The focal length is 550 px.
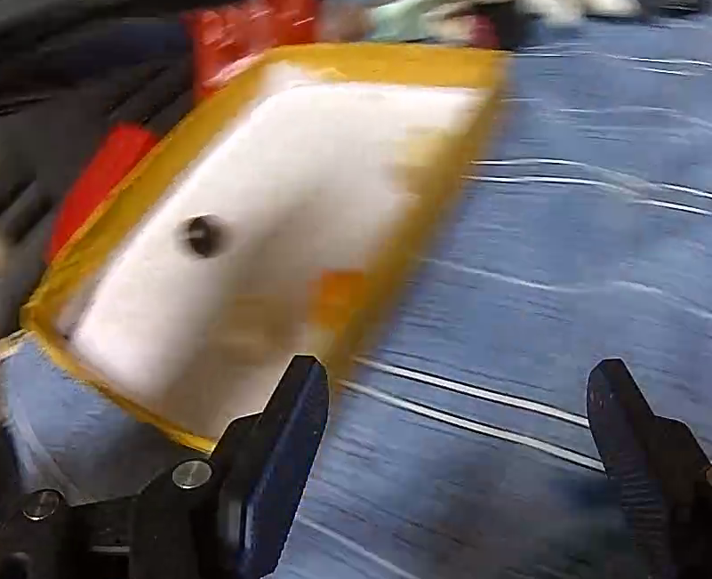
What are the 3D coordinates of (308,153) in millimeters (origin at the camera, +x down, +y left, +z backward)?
(-101, 38, -402)

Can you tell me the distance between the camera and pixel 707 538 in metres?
0.062

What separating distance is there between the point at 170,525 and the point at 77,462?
258mm

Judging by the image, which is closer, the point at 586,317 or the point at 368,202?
the point at 586,317

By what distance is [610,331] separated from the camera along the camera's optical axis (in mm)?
225

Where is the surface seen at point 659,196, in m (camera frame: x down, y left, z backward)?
(-0.049, -0.164, -0.260)

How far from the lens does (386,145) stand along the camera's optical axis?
37.8cm

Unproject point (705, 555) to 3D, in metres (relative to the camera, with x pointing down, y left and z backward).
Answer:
(0.040, -0.047, -0.059)

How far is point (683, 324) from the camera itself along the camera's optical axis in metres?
0.211

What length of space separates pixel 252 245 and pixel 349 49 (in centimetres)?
18.7

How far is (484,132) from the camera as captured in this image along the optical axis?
337mm

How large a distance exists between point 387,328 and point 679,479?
0.211 meters

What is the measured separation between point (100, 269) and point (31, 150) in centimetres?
82.5

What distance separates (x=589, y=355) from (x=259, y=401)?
0.162 m

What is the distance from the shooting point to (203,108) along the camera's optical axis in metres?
0.429

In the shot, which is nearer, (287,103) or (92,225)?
(92,225)

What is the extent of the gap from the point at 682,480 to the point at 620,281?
18.7cm

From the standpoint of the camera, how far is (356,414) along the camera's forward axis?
255 mm

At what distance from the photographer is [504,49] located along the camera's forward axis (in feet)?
1.361

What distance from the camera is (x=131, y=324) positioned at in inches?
13.65

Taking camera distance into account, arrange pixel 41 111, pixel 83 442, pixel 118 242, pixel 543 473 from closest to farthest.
pixel 543 473 < pixel 83 442 < pixel 118 242 < pixel 41 111

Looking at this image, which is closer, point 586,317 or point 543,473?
point 543,473

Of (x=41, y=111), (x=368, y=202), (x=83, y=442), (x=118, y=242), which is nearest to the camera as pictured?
(x=83, y=442)
